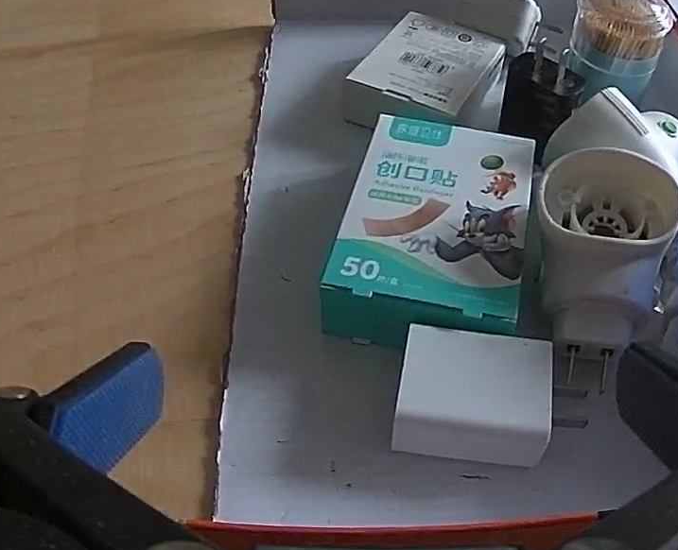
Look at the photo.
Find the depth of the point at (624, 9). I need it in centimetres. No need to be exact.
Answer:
Roughly 29 centimetres.
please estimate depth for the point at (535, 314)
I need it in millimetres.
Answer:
251 millimetres from the camera.
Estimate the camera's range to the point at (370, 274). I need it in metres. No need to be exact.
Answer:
Estimated at 0.24 metres.
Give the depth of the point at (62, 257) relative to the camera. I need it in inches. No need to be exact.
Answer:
It's roughly 11 inches from the lens.
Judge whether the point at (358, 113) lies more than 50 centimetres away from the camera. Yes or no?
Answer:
no
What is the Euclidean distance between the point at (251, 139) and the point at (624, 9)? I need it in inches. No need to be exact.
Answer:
7 inches or so.
